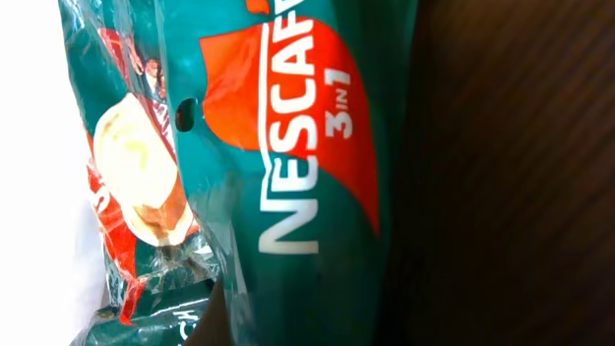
Is the spot at pixel (364, 306) in front of the spot at pixel (12, 106), as seen from the camera? True or false?
true
What depth does the camera see the spot at pixel (368, 285) at?
2.7 inches from the camera.
Depth of the spot at pixel (27, 109) from the viewer?
That's 14.3 inches.
Estimate the real-world distance between the spot at pixel (368, 285) and the spot at pixel (364, 306).
Straight line: 0.2 inches.
How far off is the spot at pixel (8, 130) from whoever took this picture?
Roughly 14.4 inches from the viewpoint.
Please give distance of the spot at pixel (606, 110) from the spot at pixel (353, 259).
It comes to 2.2 inches.
So how far is the spot at pixel (12, 106) from the spot at pixel (8, 130)?
My estimate is 1.3 inches.
Tell me the distance from the viewpoint to the spot at pixel (606, 110).
Looks like 2.3 inches.
